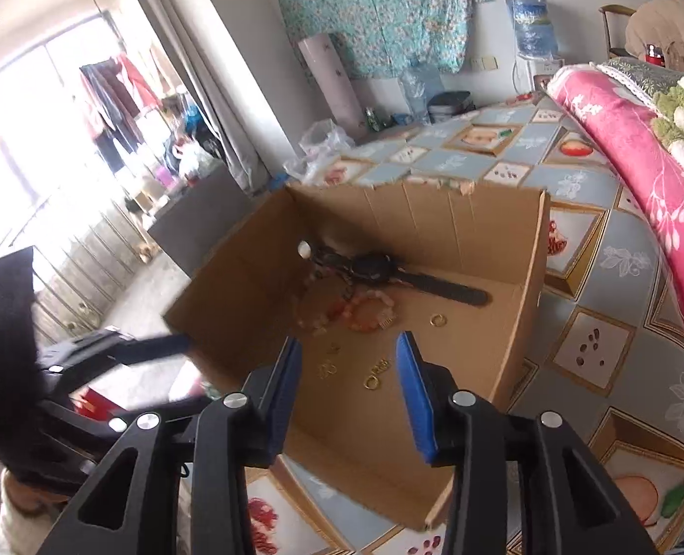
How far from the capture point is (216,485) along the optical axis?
48mm

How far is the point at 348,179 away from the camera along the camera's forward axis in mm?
564

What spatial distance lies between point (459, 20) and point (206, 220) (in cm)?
190.8

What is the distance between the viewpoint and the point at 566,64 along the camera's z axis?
1047 millimetres

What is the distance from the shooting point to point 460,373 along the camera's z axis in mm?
246

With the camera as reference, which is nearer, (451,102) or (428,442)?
(428,442)

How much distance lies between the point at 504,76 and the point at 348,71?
1.069 meters

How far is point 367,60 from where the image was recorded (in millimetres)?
1646

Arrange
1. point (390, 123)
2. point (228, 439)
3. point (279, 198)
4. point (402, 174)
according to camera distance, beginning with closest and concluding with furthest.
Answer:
point (228, 439) < point (279, 198) < point (402, 174) < point (390, 123)

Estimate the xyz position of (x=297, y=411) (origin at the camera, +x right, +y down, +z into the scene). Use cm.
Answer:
(-4.6, 13.7, 28.6)

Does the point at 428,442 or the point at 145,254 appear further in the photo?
the point at 145,254

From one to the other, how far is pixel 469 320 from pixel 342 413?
152mm

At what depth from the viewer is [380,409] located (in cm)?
25.6

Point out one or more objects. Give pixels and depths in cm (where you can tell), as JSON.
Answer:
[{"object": "black wristwatch", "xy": [374, 267], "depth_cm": 35.5}, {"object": "small gold ring", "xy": [437, 320]}, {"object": "open cardboard box", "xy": [506, 338]}]

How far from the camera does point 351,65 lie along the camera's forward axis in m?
1.702

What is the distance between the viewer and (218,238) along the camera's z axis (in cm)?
153.1

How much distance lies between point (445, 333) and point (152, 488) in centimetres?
27.4

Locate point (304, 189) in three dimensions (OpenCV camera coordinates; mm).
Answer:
(-46, -108, 358)
